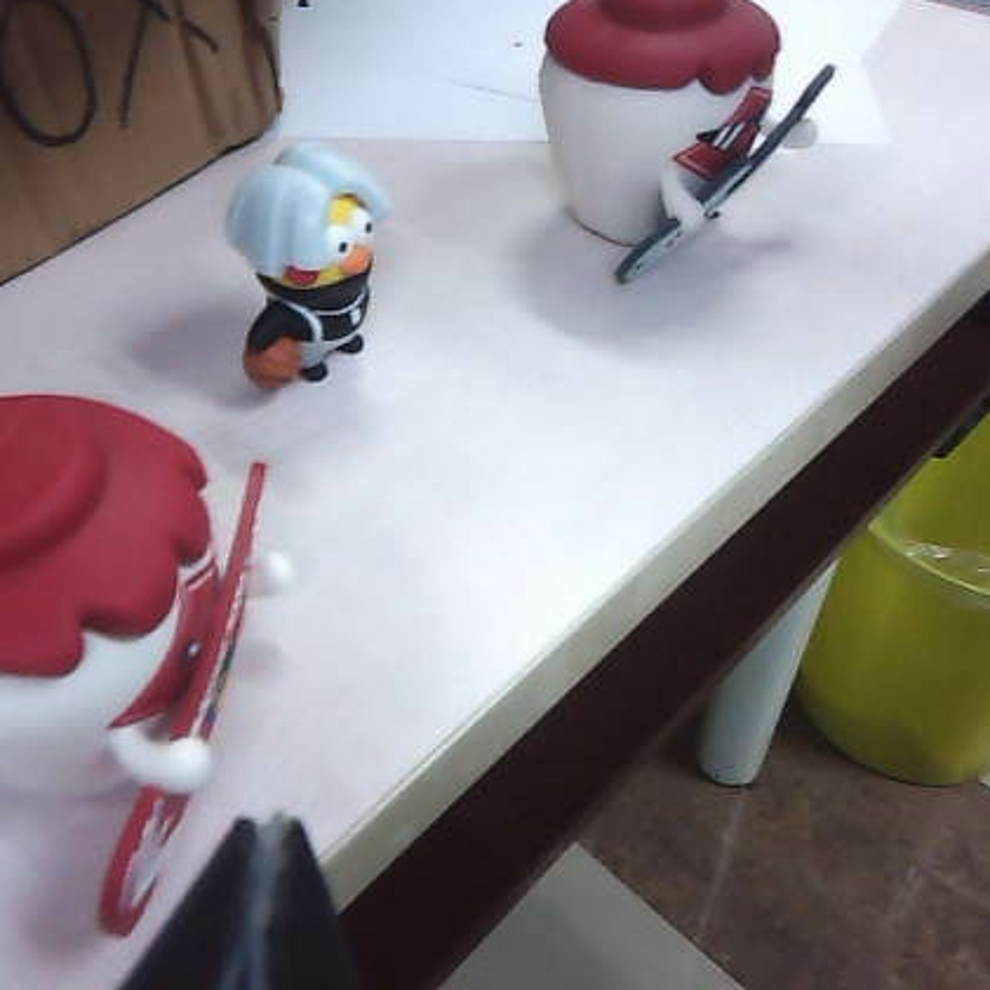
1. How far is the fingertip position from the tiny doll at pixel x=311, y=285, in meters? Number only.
0.183
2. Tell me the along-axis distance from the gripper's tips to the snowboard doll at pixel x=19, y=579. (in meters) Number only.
0.065
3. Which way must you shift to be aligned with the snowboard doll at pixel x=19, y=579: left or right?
left
